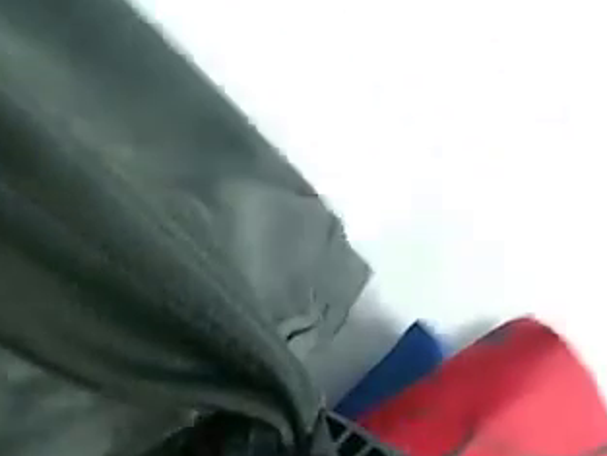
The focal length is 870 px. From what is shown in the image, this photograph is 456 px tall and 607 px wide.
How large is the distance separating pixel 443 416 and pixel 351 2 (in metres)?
0.137

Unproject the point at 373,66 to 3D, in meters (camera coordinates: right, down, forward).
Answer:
(0.023, -0.052, 0.288)

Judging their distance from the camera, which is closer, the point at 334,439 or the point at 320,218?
the point at 334,439

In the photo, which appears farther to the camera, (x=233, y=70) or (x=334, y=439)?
(x=233, y=70)

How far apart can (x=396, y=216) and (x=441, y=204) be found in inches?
0.68

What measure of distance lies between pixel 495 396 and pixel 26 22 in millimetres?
150

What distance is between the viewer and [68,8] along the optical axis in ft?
0.731

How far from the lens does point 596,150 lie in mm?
319

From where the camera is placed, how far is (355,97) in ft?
0.937

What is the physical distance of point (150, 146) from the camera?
0.229 m

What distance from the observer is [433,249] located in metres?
0.295

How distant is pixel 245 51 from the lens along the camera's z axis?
27.3 centimetres

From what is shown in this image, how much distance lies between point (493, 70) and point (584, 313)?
9.4 cm

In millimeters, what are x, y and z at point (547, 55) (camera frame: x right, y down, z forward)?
(86, -61, 312)

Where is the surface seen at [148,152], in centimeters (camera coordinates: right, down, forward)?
(-4.0, -1.9, 22.8)

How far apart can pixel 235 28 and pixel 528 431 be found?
5.78 inches

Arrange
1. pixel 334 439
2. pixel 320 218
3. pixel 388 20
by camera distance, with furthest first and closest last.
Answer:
pixel 388 20 > pixel 320 218 > pixel 334 439

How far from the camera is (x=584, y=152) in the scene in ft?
1.040

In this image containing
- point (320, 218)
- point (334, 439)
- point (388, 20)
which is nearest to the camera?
point (334, 439)

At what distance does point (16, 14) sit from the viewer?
0.217 m

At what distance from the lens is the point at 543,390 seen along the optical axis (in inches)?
8.97

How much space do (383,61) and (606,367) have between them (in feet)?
0.461
